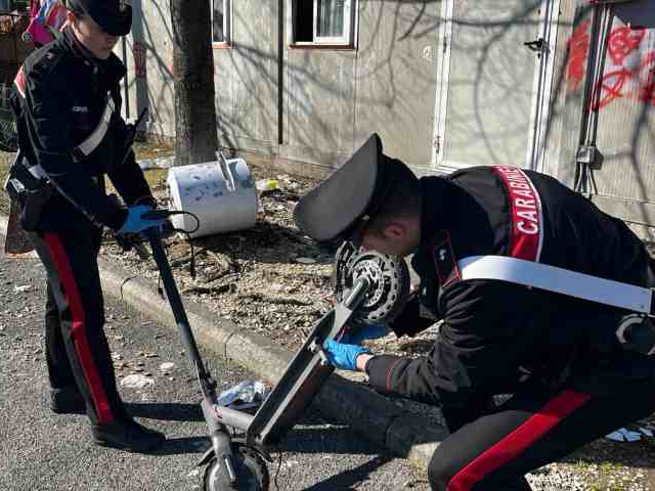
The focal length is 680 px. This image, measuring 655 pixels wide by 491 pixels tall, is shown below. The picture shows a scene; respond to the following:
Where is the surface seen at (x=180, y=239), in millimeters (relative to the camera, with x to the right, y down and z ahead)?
(-1289, -49, 5944)

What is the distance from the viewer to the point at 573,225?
6.45 ft

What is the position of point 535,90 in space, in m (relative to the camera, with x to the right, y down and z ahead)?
(2.07, -1.54, 6.75)

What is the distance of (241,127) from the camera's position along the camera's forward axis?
34.5 ft

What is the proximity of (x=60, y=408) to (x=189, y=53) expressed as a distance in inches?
153

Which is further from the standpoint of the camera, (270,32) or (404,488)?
(270,32)

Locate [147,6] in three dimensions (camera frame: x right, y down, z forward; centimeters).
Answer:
(-313, -417, 1181)

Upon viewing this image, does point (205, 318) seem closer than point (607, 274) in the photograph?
No

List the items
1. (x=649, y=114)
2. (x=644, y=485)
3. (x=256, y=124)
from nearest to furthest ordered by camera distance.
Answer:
(x=644, y=485) → (x=649, y=114) → (x=256, y=124)

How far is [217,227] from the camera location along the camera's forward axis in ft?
18.5

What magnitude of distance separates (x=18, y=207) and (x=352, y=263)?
1.90m

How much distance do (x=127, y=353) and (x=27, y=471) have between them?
4.26 ft

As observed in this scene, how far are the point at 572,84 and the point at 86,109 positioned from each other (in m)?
4.71

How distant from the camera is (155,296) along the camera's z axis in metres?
4.93

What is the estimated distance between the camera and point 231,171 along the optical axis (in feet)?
18.7

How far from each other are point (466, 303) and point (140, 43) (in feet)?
38.2

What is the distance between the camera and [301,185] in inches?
336

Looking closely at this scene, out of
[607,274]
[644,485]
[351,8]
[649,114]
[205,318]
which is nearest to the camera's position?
[607,274]

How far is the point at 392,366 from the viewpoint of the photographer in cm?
215

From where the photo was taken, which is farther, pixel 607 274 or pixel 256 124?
pixel 256 124

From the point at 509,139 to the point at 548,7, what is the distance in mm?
1347

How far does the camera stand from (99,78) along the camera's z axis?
3142 millimetres

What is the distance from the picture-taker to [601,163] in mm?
6195
